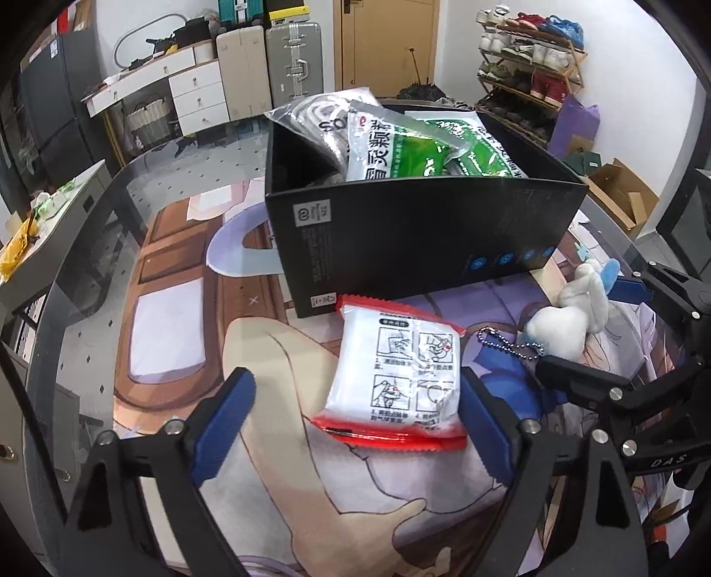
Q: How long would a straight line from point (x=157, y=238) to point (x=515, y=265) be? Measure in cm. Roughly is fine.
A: 27 centimetres
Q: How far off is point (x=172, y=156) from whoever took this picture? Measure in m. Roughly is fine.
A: 1.44 metres
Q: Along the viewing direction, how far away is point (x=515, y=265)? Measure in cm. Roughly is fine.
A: 15 centimetres
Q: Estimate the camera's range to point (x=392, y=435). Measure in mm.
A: 94 millimetres
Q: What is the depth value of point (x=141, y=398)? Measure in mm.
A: 106 millimetres
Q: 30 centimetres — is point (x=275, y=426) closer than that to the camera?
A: yep
